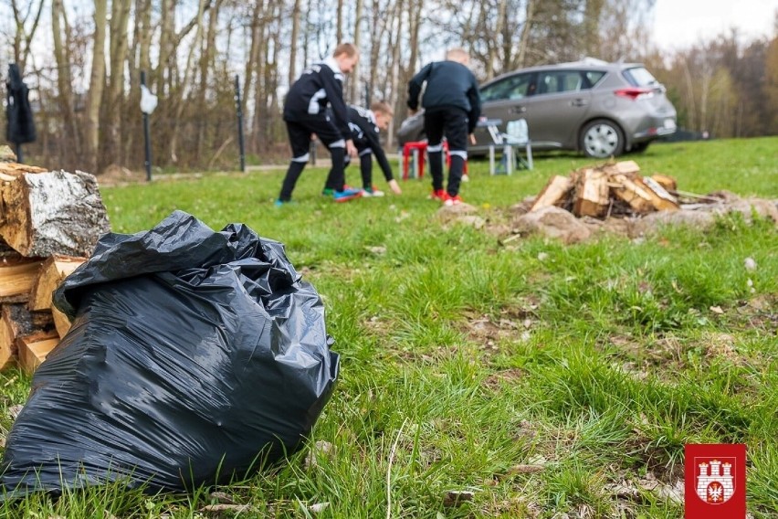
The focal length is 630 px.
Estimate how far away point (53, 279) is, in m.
2.40
